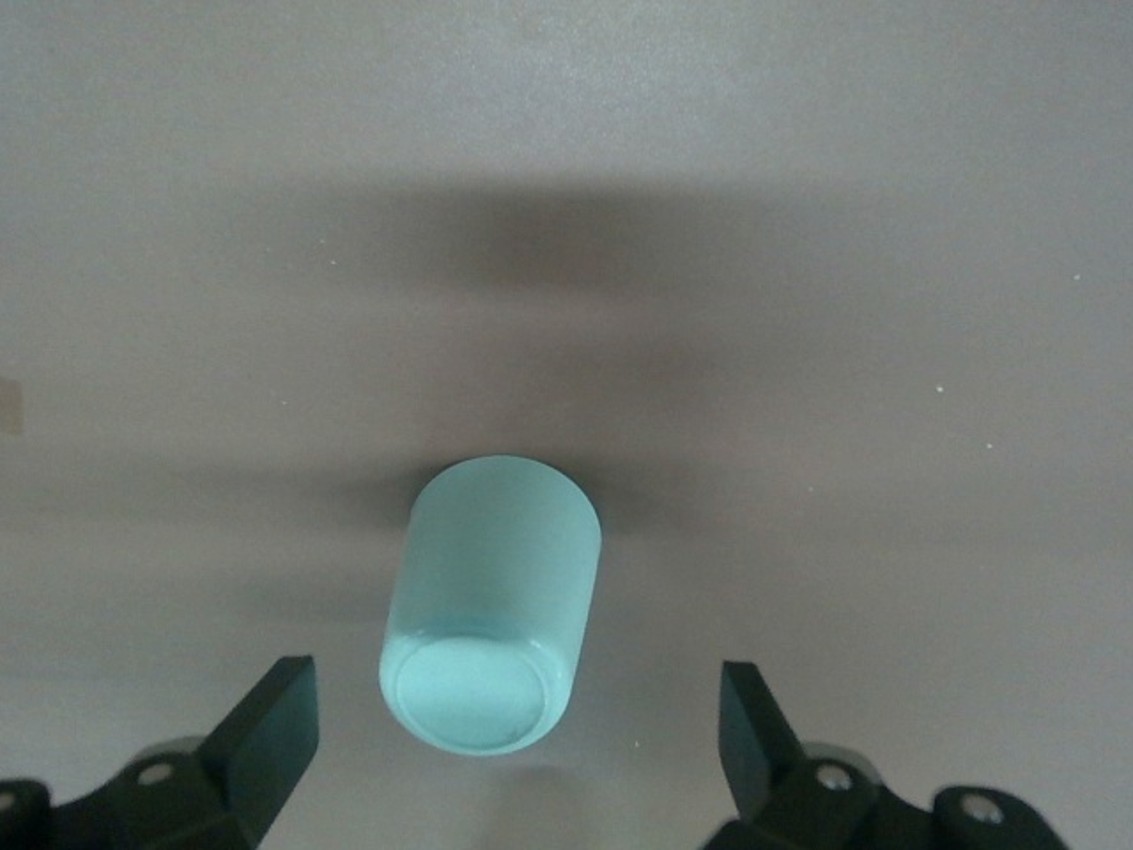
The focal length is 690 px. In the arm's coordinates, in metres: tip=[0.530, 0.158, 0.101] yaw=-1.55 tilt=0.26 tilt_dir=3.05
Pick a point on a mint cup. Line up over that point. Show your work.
Mint cup: at (491, 602)
Going straight down, the gripper lands at: (535, 588)
Error right in the picture ≈ -0.012 m
Error up in the picture ≈ 0.001 m
Picture right, in the arm's axes = (cos(yaw), sin(yaw)) = (cos(-1.55), sin(-1.55)) = (0.021, -1.000)
Picture up, in the arm's axes = (-sin(yaw), cos(yaw)) = (1.000, 0.021)
Move = error right * picture right + error up * picture up = -0.012 * (0.021, -1.000) + 0.001 * (1.000, 0.021) = (0.001, 0.012) m
New position = tip + move = (0.530, 0.158) + (0.001, 0.012) = (0.531, 0.170) m
Distance to move = sqrt(0.001^2 + 0.012^2) = 0.012 m
Lined up before the move (within 0.02 m)? 0.012 < 0.02, so yes
